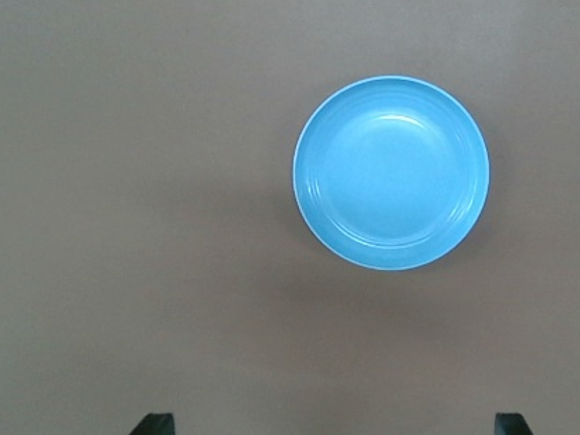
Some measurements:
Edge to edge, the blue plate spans 19.5 centimetres.
